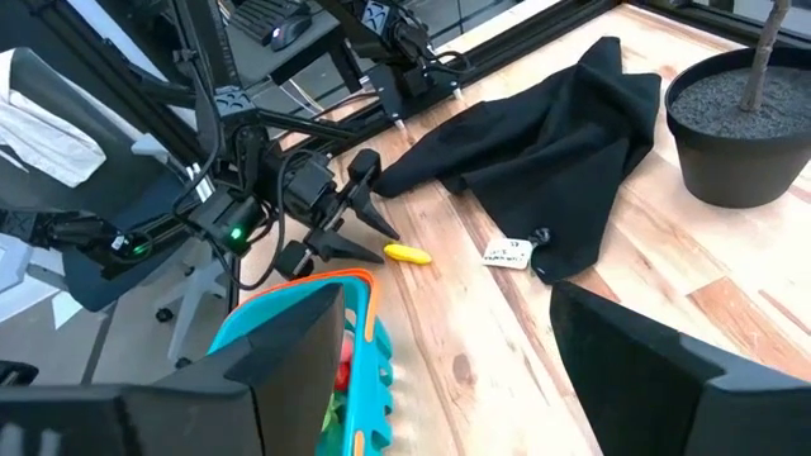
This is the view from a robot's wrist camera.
### Up or down relative to the camera picture to get the arm pointing at the stem at (753, 93)?
up

### Checking alignment with the stem at (753, 93): does the arm go left or right?
right

### How far does the hand need to go straight ahead to be even with the black cloth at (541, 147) (inches)?
15.3

